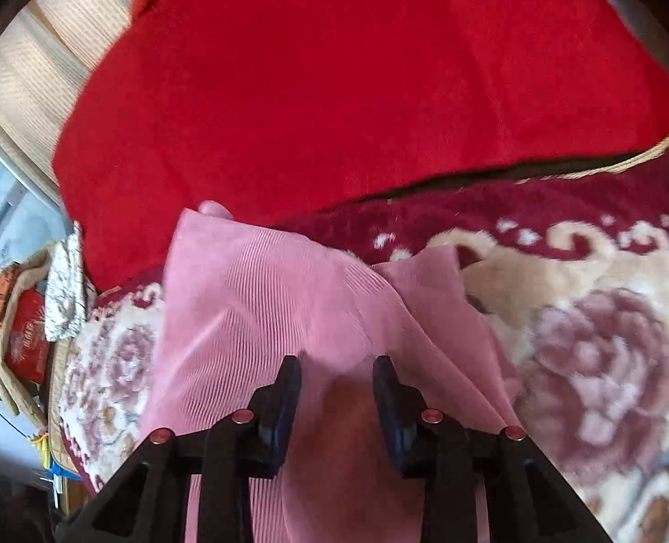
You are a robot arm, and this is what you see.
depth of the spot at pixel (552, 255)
Looking through the camera, the spot at pixel (552, 255) is about 16.3 cm away.
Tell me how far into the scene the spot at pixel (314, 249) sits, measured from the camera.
The distance from the camera to the spot at pixel (314, 249) is 15.4 cm.
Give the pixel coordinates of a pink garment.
(261, 297)
